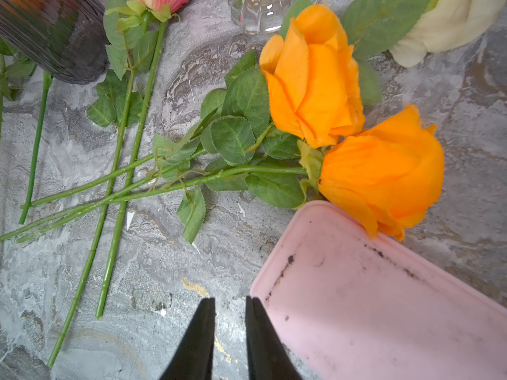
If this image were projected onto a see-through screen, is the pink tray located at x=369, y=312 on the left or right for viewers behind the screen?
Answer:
left
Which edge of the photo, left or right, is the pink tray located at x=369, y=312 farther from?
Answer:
left
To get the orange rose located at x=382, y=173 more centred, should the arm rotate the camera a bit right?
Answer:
yes
